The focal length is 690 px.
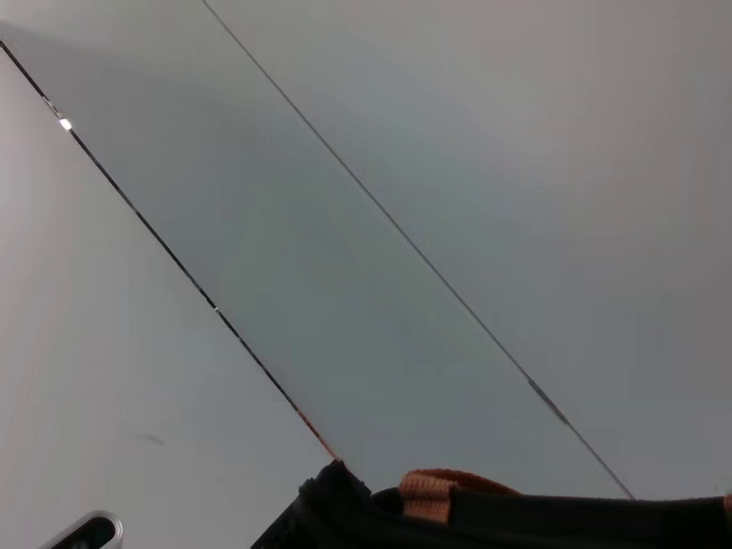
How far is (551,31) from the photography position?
43.2 centimetres

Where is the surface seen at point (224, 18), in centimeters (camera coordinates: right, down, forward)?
(-13.7, -23.8, 64.6)

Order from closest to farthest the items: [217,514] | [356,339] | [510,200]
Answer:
1. [510,200]
2. [356,339]
3. [217,514]

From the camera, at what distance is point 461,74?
1.620 ft

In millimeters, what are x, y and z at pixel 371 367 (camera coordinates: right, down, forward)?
(-3, 100, 757)

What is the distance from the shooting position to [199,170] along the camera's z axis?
80.6 centimetres

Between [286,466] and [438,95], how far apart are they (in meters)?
0.552

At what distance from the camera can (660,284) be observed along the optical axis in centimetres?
46.6

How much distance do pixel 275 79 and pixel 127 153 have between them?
0.353 m

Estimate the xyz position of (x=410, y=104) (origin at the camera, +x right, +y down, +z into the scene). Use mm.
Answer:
(29, -134, 541)

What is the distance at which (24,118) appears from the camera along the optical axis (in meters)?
0.972

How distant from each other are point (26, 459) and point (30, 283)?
22.0 centimetres

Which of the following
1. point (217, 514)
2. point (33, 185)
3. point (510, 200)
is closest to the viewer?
point (510, 200)

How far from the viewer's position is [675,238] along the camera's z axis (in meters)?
0.443

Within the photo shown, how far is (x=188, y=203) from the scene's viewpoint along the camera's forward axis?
2.823 feet

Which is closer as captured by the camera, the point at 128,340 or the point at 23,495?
the point at 23,495

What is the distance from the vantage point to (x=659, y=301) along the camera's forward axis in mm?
472

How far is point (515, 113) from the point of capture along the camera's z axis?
47.9 centimetres

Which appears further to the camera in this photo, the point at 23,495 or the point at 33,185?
the point at 33,185

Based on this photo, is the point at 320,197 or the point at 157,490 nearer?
the point at 320,197

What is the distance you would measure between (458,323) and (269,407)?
38.1 cm

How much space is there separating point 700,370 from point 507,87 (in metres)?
0.234

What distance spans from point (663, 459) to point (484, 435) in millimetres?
181
